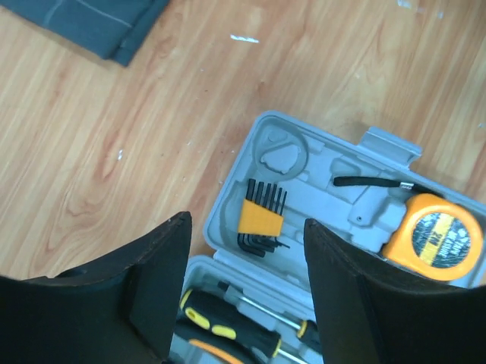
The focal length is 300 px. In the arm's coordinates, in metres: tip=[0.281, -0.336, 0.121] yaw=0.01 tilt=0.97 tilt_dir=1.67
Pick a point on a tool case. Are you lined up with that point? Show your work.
Tool case: at (285, 152)
Going straight down, the gripper lands at: (261, 218)
Offset right in the picture ≈ 0.019 m
Offset up in the picture ≈ 0.055 m
Picture right, in the arm's axes = (cos(yaw), sin(yaw)) = (cos(0.01), sin(0.01)) = (1.000, 0.010)
Picture up, in the arm's axes = (-sin(yaw), cos(yaw)) = (-0.010, 1.000)
Move = offset right × picture right + offset up × picture up = 0.019 × (1.000, 0.010) + 0.055 × (-0.010, 1.000) = (0.018, 0.055) m
New position = tip + move = (0.281, -0.336) + (0.018, 0.055) = (0.299, -0.281) m
Length of the move = √(0.018² + 0.055²) = 0.058 m
Lined up (within 0.02 m)? 0.058 ≥ 0.02, so no
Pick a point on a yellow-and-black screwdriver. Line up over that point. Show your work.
Yellow-and-black screwdriver: at (205, 309)
Going straight down, the gripper lands at: (261, 218)
Offset right in the picture ≈ -0.043 m
Offset up in the picture ≈ -0.072 m
Picture right, in the arm's axes = (cos(yaw), sin(yaw)) = (cos(0.01), sin(0.01)) = (1.000, 0.010)
Picture up, in the arm's axes = (-sin(yaw), cos(yaw)) = (-0.010, 1.000)
Move = offset right × picture right + offset up × picture up = -0.043 × (1.000, 0.010) + (-0.072) × (-0.010, 1.000) = (-0.042, -0.072) m
New position = tip + move = (0.281, -0.336) + (-0.042, -0.072) = (0.239, -0.408) m
Length of the move = √((-0.042)² + (-0.072)²) = 0.083 m
Already lined up (within 0.02 m)? 0.083 ≥ 0.02, so no
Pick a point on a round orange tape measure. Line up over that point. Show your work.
Round orange tape measure: at (436, 242)
Going straight down, the gripper lands at: (261, 218)
Offset right in the picture ≈ 0.129 m
Offset up in the picture ≈ -0.015 m
Picture right, in the arm's axes = (cos(yaw), sin(yaw)) = (cos(0.01), sin(0.01)) = (1.000, 0.010)
Picture up, in the arm's axes = (-sin(yaw), cos(yaw)) = (-0.010, 1.000)
Move = offset right × picture right + offset up × picture up = 0.129 × (1.000, 0.010) + (-0.015) × (-0.010, 1.000) = (0.129, -0.014) m
New position = tip + move = (0.281, -0.336) + (0.129, -0.014) = (0.410, -0.350) m
Length of the move = √(0.129² + (-0.014)²) = 0.130 m
Already lined up (within 0.02 m)? 0.130 ≥ 0.02, so no
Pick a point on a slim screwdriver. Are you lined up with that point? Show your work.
Slim screwdriver: at (307, 333)
Going straight down, the gripper lands at: (261, 218)
Offset right in the picture ≈ 0.036 m
Offset up in the picture ≈ -0.087 m
Picture right, in the arm's axes = (cos(yaw), sin(yaw)) = (cos(0.01), sin(0.01)) = (1.000, 0.010)
Picture up, in the arm's axes = (-sin(yaw), cos(yaw)) = (-0.010, 1.000)
Move = offset right × picture right + offset up × picture up = 0.036 × (1.000, 0.010) + (-0.087) × (-0.010, 1.000) = (0.037, -0.087) m
New position = tip + move = (0.281, -0.336) + (0.037, -0.087) = (0.318, -0.423) m
Length of the move = √(0.037² + (-0.087)²) = 0.095 m
Lined up (within 0.02 m)? 0.095 ≥ 0.02, so no
